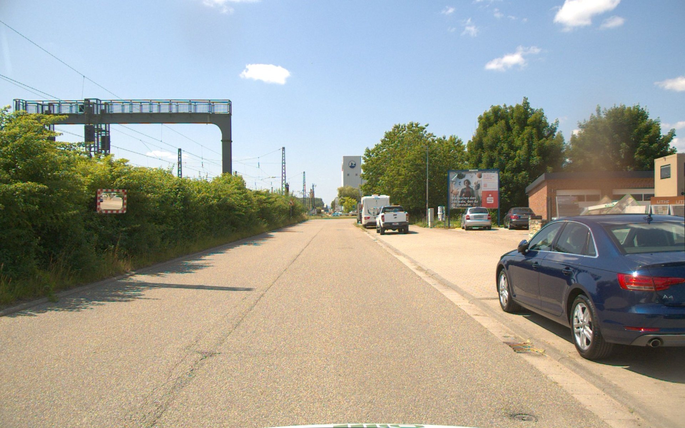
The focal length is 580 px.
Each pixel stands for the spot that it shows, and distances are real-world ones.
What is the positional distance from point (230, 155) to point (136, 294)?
34639mm

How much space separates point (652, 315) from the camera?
514cm

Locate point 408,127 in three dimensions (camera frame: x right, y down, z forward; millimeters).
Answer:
(6199, -8159, 59476)

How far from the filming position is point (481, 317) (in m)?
8.44

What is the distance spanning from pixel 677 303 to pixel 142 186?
521 inches

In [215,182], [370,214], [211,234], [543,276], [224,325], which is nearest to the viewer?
[543,276]

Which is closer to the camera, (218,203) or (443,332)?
(443,332)

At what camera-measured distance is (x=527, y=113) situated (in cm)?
4605

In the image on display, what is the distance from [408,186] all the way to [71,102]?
29.7m

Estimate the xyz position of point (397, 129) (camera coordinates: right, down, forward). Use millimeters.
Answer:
(5415, -8446, 63220)

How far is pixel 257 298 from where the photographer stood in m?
10.0

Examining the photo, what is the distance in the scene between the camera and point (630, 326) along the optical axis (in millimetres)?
5254

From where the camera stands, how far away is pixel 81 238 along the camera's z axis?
37.9 ft

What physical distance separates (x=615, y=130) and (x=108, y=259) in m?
40.5

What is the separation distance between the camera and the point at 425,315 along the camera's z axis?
8.58m

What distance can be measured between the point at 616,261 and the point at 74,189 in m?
10.0

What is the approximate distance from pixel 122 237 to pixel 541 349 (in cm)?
1070

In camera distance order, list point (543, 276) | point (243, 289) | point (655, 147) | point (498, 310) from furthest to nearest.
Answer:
point (655, 147) → point (243, 289) → point (498, 310) → point (543, 276)

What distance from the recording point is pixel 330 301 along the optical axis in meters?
9.70

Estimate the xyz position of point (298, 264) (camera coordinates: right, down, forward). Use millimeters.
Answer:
(-1405, 1463, 16323)

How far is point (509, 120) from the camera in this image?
48469 millimetres

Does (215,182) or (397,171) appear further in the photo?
(397,171)
